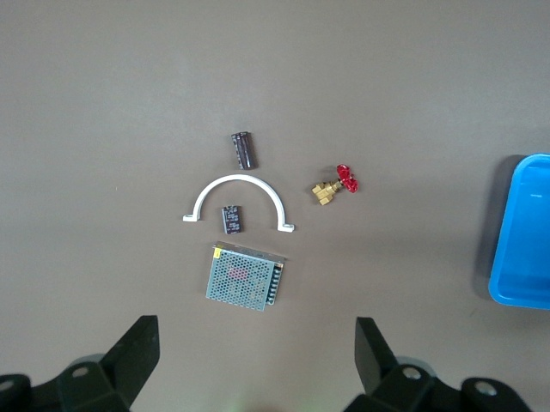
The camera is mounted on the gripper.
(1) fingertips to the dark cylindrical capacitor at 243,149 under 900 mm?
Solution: yes
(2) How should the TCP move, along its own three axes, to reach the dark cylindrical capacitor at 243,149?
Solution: left 48 mm, up 128 mm and forward 414 mm
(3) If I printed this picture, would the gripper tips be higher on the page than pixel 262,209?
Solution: no
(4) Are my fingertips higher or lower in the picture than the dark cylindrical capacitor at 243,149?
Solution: lower
